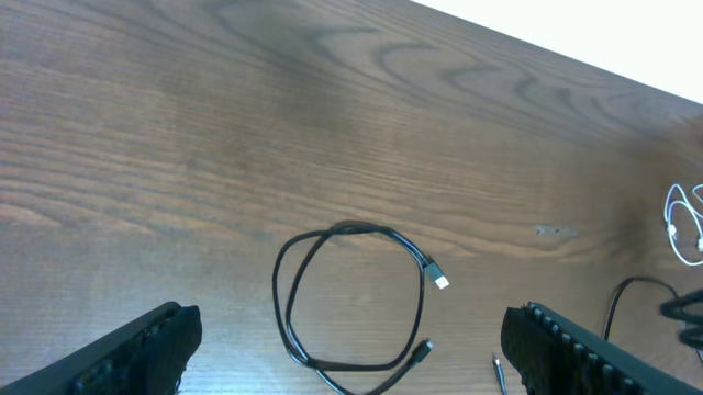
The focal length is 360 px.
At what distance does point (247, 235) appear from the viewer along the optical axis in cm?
36.1

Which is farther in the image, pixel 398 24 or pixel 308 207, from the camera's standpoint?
pixel 398 24

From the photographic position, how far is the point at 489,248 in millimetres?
470

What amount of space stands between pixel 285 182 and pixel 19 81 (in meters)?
0.249

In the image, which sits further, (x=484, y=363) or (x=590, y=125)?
(x=590, y=125)

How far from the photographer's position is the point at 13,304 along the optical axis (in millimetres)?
285

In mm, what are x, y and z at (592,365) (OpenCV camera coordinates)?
(47, 33, 70)

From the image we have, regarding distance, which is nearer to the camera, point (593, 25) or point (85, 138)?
point (85, 138)

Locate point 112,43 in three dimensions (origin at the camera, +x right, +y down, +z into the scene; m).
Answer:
(-0.236, -0.151, 0.346)

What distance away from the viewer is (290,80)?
0.408 meters

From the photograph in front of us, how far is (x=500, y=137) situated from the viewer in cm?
51.3

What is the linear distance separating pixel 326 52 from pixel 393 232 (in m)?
0.232

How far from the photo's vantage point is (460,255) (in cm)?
45.2

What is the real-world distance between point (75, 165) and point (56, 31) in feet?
0.427

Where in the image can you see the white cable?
(670, 214)

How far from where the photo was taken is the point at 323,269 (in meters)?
0.384

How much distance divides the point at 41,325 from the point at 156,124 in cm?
19.6

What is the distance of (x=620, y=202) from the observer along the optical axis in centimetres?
58.6
